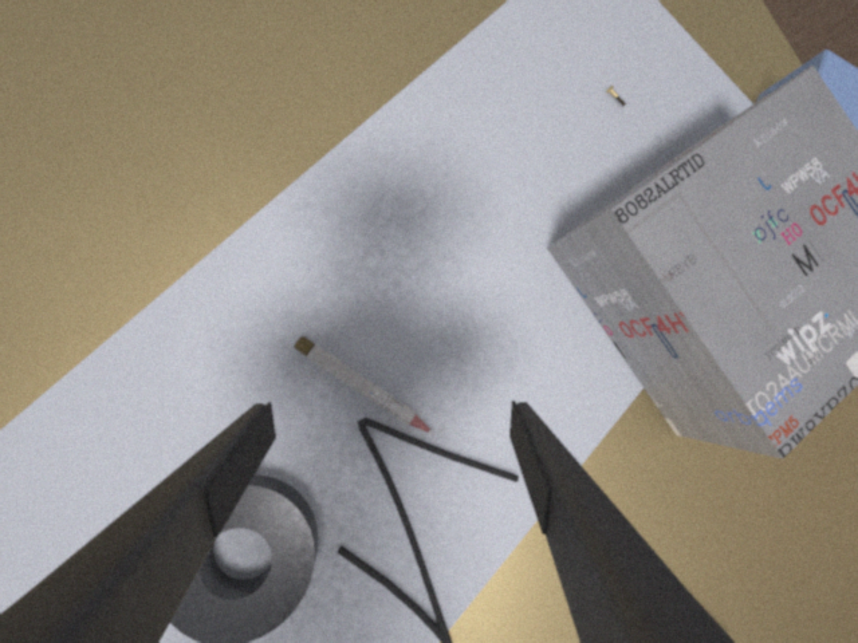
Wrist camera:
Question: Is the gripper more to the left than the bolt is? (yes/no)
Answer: yes

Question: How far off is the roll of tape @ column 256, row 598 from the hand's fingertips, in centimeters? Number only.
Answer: 14.1

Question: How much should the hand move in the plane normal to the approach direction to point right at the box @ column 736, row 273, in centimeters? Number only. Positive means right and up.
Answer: [+16.1, +2.6]

